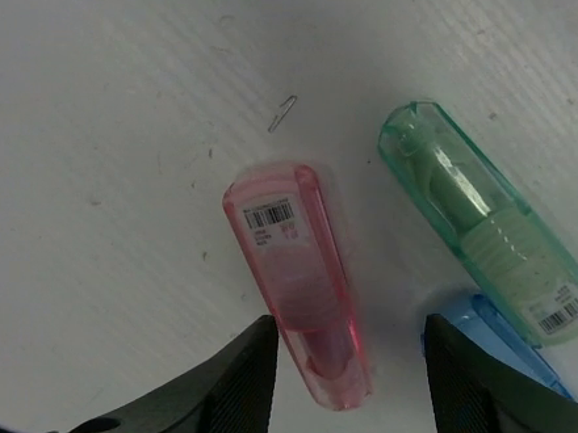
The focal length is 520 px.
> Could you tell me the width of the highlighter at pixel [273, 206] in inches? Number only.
1.0
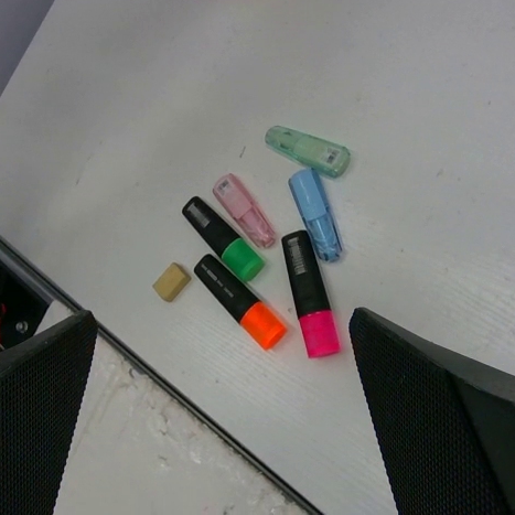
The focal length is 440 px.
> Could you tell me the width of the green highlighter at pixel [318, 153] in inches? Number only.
1.0
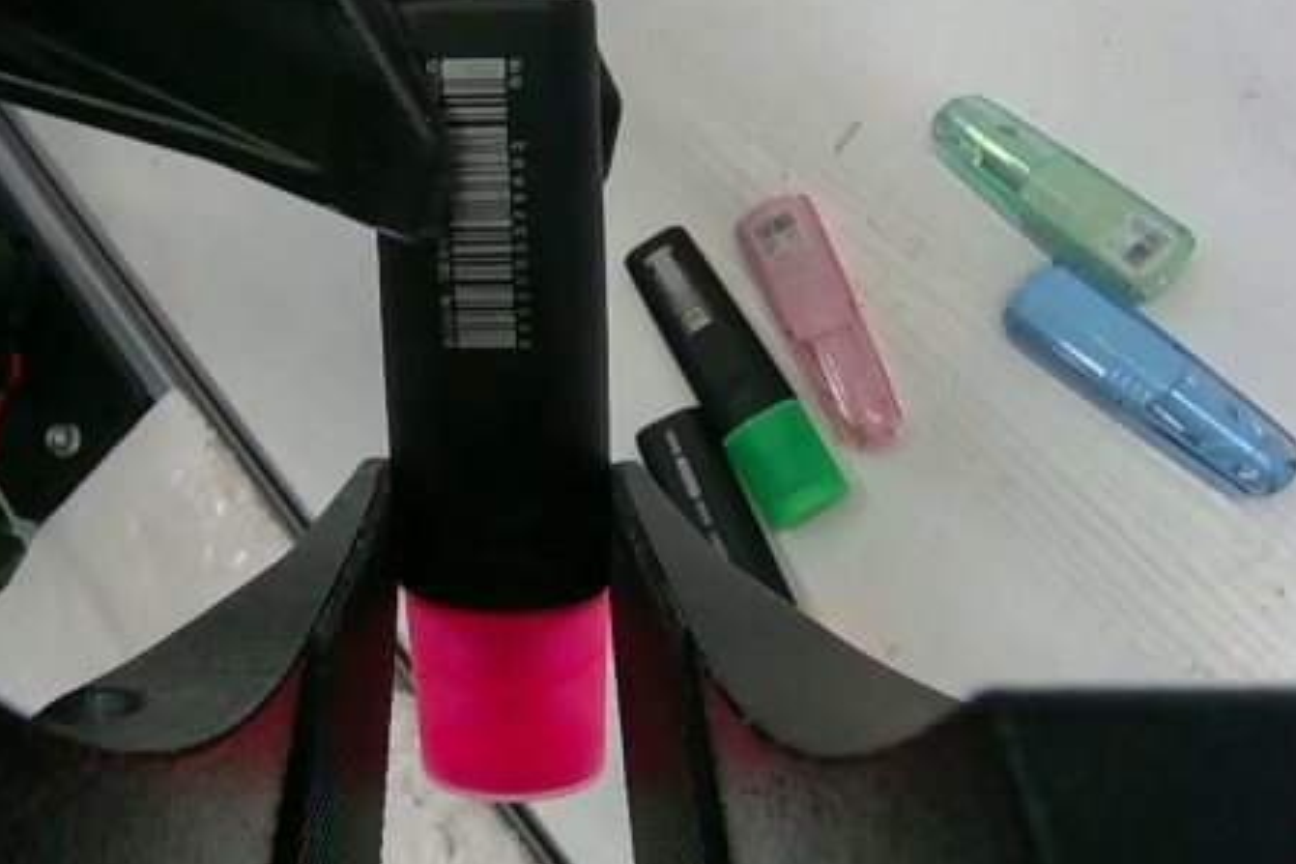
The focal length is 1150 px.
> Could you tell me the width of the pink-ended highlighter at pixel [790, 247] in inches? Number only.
0.9
